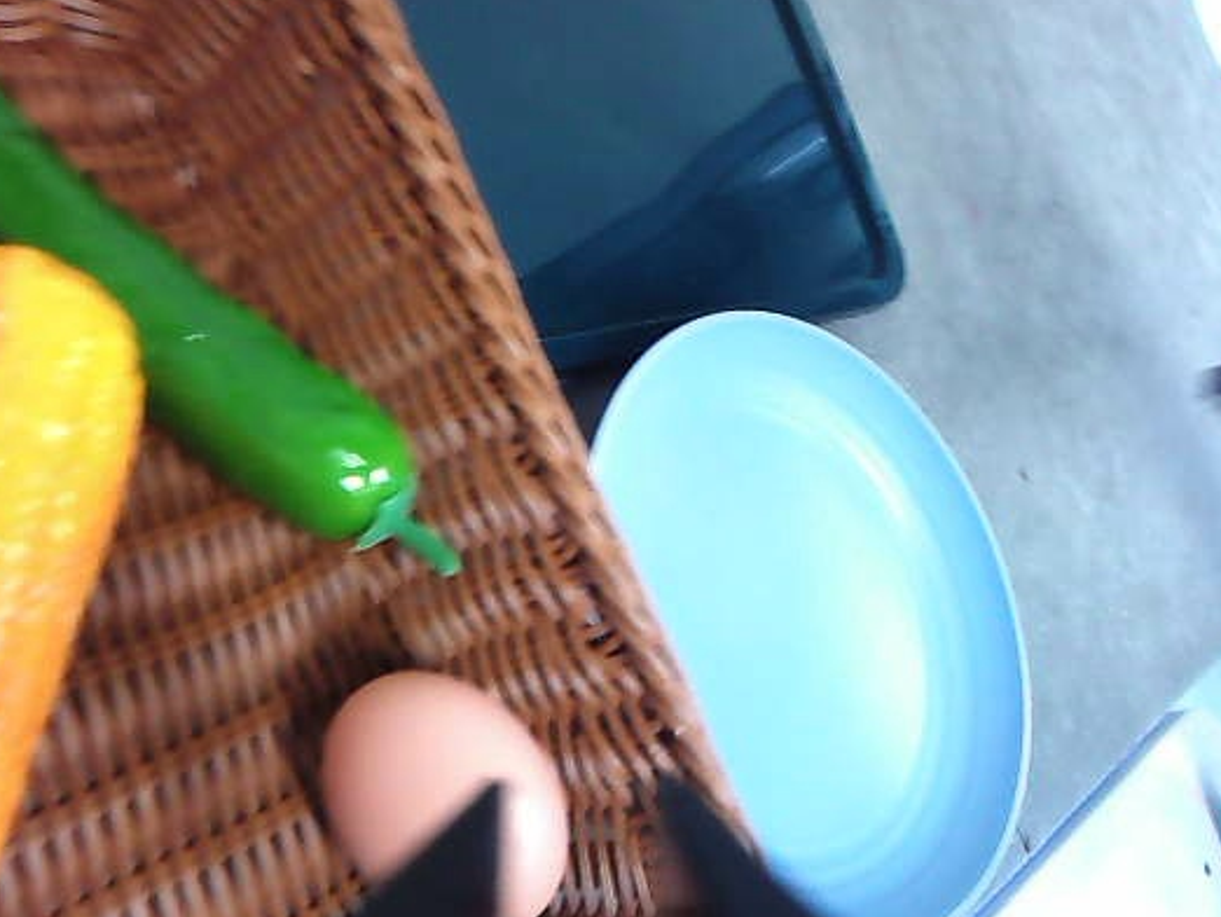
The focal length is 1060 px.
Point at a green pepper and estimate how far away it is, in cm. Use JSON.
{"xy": [251, 405], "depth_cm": 21.7}
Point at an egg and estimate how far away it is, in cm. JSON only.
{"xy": [417, 745], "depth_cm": 21.8}
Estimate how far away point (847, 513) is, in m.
0.40
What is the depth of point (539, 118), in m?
0.35
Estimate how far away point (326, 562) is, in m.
0.25
